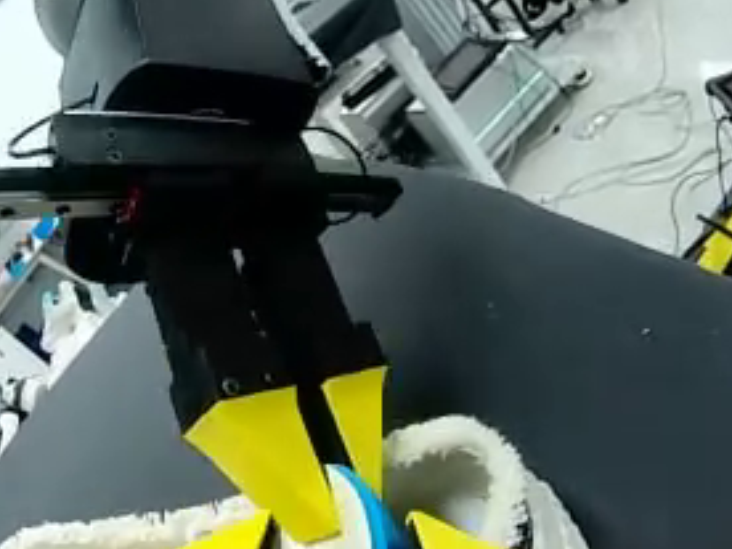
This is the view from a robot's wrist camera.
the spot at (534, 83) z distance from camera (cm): 168
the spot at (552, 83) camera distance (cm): 170
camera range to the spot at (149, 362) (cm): 43
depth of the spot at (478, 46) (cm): 168
